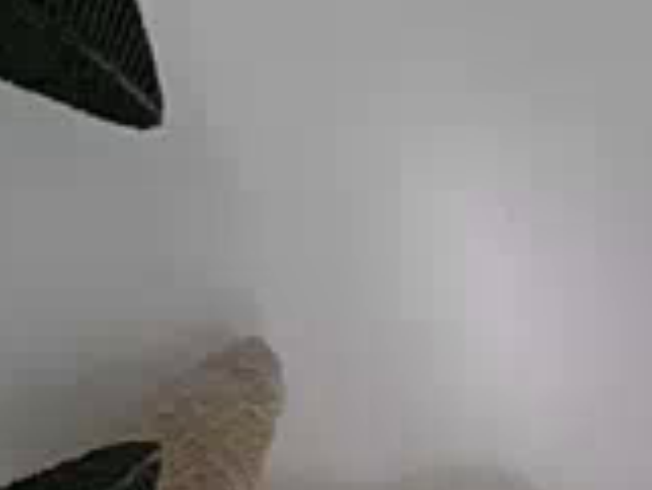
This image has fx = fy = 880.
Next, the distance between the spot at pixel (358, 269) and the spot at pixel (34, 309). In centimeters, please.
~11.5cm
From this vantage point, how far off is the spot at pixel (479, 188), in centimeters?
36.8cm or so.
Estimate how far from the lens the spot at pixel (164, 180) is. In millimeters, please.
296mm, roughly.
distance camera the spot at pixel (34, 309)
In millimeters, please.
I'd estimate 281mm.
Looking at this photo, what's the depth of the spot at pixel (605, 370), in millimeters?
About 429mm.
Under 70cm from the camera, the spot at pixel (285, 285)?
yes
